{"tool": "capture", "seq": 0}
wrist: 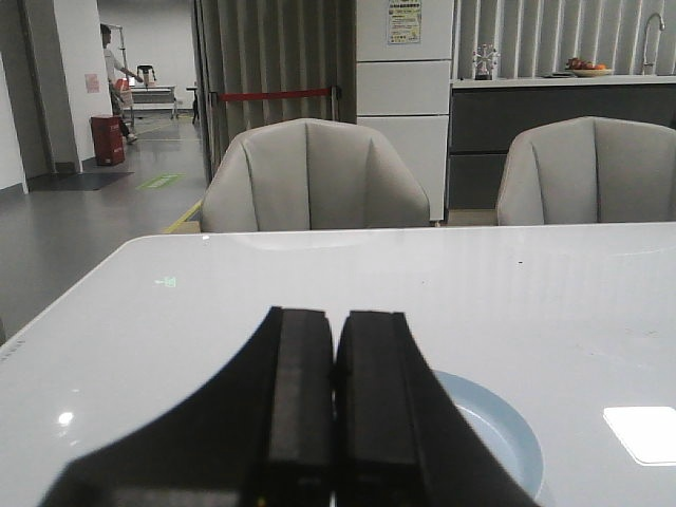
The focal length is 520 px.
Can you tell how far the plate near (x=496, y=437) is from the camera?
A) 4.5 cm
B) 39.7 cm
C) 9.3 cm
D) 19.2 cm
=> B
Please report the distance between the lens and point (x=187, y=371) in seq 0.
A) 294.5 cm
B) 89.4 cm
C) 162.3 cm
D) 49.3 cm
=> D
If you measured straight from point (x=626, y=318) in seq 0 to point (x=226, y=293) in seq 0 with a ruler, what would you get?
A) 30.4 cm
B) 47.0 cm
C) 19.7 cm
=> B
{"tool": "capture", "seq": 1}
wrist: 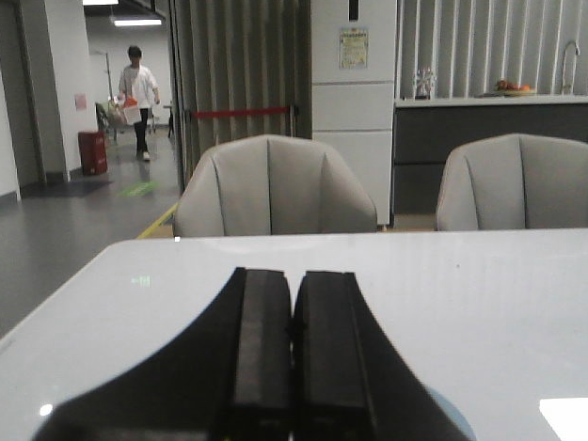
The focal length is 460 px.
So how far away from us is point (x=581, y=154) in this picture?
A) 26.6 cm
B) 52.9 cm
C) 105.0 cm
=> C
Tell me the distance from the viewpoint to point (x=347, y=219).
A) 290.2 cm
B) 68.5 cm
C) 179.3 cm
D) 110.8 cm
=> D
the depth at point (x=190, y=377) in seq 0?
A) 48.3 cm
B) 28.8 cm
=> A
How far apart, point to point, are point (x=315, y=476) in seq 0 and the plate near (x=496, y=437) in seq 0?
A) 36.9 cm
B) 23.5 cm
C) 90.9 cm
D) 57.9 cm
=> A
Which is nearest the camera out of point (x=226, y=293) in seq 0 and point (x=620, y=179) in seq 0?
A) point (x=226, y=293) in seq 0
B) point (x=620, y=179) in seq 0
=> A
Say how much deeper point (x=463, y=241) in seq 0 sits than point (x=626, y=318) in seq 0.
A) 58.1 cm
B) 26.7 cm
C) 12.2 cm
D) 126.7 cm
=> B
